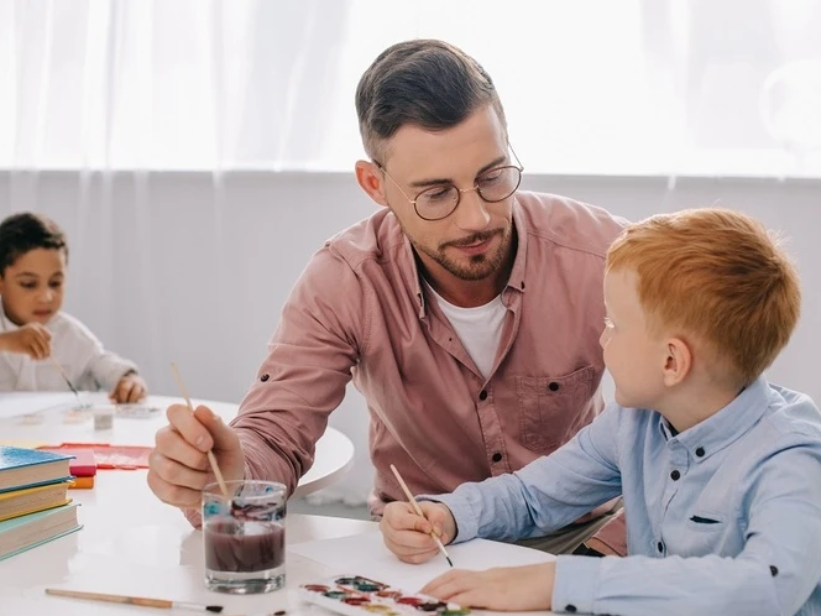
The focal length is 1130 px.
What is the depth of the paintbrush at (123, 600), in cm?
114.8
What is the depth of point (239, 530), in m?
1.188
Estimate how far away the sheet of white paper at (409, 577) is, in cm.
131.5
